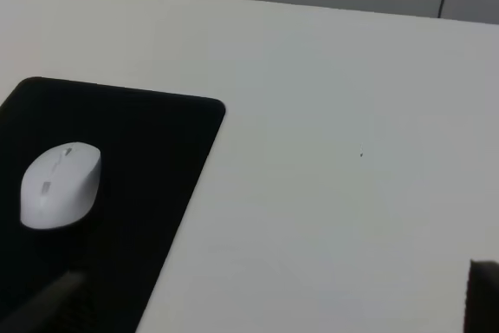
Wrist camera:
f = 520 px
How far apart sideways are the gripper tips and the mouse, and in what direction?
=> 17.4 cm left.
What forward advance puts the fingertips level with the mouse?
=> 30.3 cm forward.
